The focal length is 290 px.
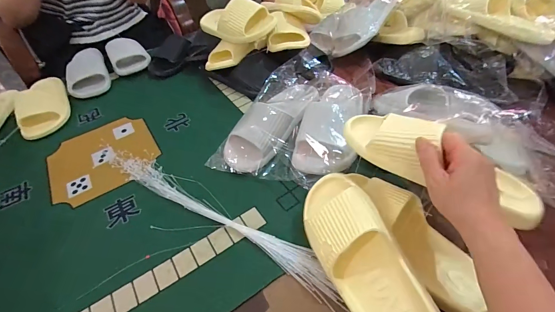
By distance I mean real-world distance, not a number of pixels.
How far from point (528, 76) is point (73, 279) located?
39.38 inches

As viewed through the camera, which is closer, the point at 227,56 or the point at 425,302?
the point at 425,302

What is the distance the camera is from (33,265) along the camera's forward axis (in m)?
0.47

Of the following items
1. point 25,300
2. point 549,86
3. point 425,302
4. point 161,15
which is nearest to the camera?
point 425,302

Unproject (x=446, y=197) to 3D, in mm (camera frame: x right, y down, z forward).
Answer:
(181, 44, 320)

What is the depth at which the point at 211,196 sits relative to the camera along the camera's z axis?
53.7 cm

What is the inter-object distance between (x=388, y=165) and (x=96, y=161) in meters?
0.59

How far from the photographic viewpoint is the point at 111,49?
896 mm

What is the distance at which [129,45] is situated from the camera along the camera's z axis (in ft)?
2.98

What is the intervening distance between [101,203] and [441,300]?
22.41 inches

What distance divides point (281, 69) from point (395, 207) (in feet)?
1.46

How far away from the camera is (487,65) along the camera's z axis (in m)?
0.66

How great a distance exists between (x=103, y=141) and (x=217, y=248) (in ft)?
1.36

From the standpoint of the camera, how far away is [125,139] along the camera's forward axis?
68.3 cm

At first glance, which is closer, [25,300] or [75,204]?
[25,300]

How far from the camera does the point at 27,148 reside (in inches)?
27.20

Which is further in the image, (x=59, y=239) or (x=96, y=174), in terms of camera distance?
(x=96, y=174)

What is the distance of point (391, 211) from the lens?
401 millimetres

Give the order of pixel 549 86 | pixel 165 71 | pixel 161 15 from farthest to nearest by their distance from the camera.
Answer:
1. pixel 161 15
2. pixel 165 71
3. pixel 549 86

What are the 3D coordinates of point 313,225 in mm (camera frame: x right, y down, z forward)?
(49, 95, 409)

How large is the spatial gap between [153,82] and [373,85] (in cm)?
61.0

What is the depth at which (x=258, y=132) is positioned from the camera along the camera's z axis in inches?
22.12

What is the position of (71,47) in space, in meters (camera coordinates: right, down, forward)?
(-0.754, -0.397, 1.055)
